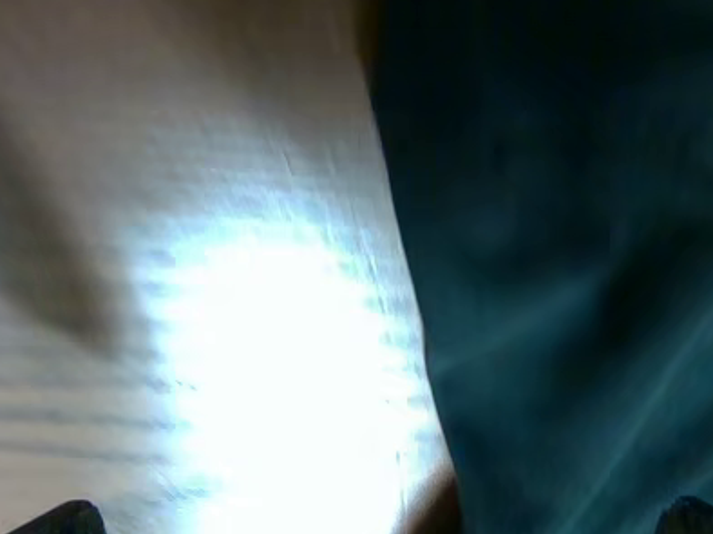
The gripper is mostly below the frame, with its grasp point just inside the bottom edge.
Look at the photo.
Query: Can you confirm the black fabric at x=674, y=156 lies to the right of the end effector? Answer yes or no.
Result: yes
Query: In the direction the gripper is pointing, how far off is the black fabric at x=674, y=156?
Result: 4.5 cm
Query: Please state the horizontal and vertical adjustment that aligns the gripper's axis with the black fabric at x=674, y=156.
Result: right: 5.7 cm, up: 5.1 cm
